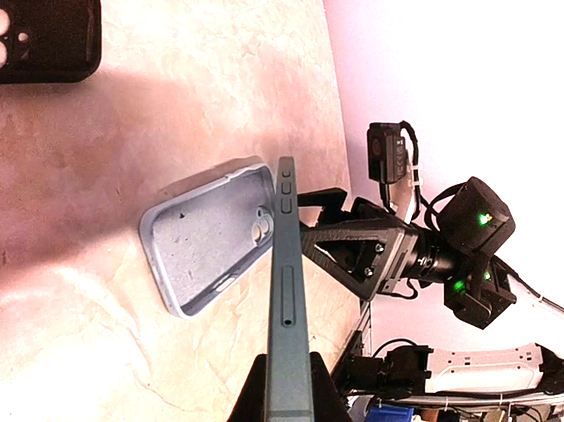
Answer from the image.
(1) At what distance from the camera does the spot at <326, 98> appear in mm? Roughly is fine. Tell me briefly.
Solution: Depth: 486 mm.
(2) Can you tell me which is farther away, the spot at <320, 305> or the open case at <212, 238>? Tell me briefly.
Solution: The spot at <320, 305>, by depth.
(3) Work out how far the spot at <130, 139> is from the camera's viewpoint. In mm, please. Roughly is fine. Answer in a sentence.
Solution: It's 164 mm away.
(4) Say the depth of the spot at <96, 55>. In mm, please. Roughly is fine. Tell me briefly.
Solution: Estimated at 129 mm.
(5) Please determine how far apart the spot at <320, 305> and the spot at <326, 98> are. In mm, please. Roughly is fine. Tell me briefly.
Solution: Just about 324 mm.
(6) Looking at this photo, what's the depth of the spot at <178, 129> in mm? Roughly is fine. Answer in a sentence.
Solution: Its depth is about 200 mm.
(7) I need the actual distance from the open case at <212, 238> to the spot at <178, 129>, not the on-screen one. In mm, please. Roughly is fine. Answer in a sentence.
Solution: My estimate is 83 mm.
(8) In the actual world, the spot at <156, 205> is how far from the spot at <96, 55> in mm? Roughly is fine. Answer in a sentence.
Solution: The distance is about 97 mm.
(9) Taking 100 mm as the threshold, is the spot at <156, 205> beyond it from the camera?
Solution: yes
